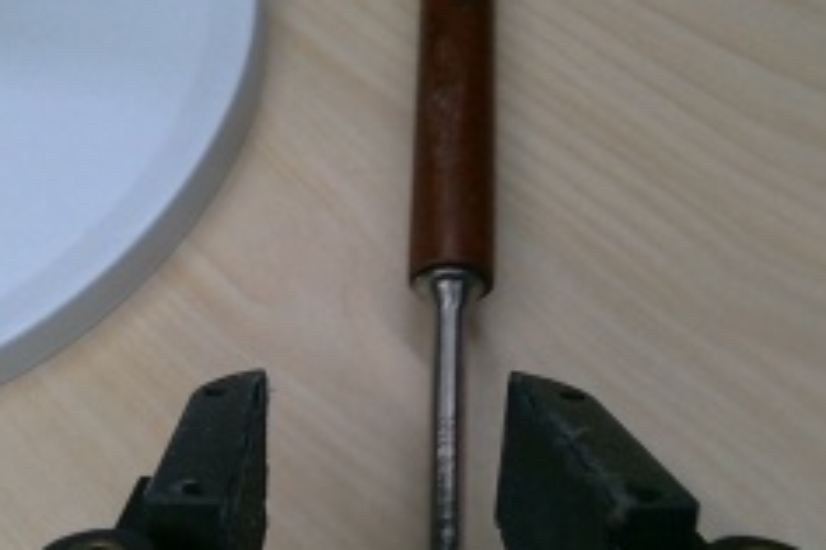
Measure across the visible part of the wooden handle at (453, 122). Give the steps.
Actual size ≈ 1.6 cm
Opposite edges: (418, 122), (491, 122)
Size in pixels = 491 − 418 = 73 px
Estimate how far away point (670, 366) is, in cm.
15.4
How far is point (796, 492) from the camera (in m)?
0.142
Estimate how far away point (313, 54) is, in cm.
19.3
